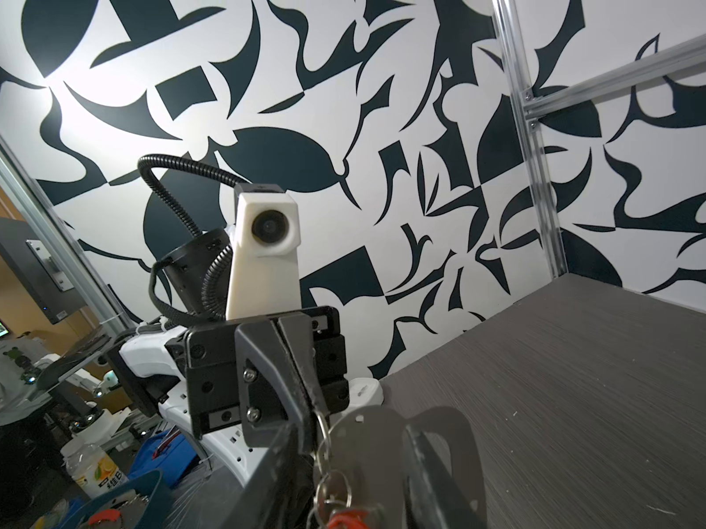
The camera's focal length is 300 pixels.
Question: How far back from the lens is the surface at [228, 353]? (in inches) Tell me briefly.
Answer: The distance from the camera to the surface at [228, 353] is 6.8 in.

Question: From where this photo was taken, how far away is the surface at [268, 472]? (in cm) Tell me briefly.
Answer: The distance from the camera to the surface at [268, 472] is 7.3 cm.

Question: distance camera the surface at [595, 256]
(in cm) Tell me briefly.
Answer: Relative to the camera, the surface at [595, 256] sits at a depth of 72.5 cm.

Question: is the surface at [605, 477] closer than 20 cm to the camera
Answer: no

